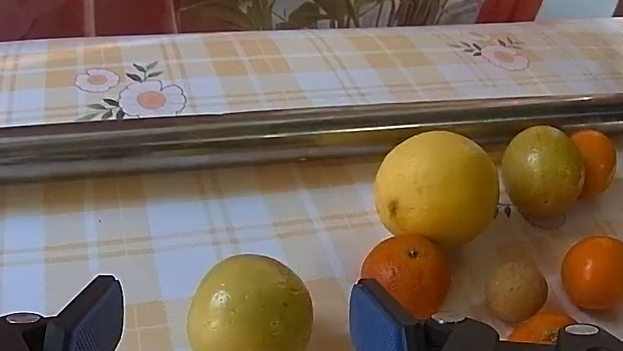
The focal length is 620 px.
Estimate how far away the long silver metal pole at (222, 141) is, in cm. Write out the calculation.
Real size ~ 2.5 cm
Edges: (221, 115), (224, 166)
Size in the image = sqrt((224 - 221)**2 + (166 - 115)**2) = 51 px
Depth = focal length * real size / size in the image = 620 * 2.5 / 51 = 30.4 cm
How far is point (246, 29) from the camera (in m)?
0.771
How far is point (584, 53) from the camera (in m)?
0.461
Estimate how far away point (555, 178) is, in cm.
27.9
